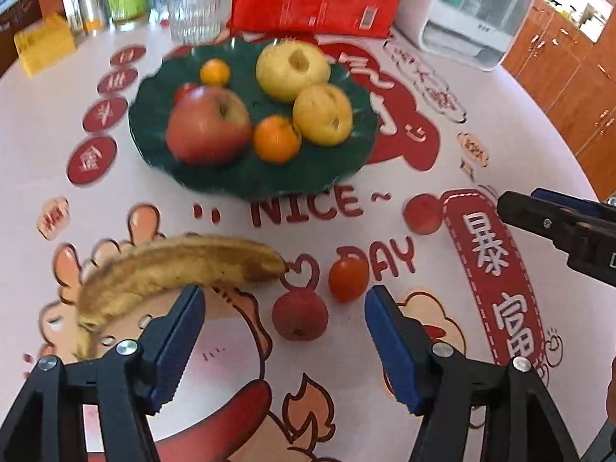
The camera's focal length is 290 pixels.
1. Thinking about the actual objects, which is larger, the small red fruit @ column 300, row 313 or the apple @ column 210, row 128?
The apple
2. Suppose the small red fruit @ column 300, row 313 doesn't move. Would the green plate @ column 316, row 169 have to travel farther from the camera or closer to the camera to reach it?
Closer
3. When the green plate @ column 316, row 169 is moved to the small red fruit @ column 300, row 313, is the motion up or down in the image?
Down
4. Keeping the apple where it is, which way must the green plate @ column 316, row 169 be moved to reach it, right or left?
Left
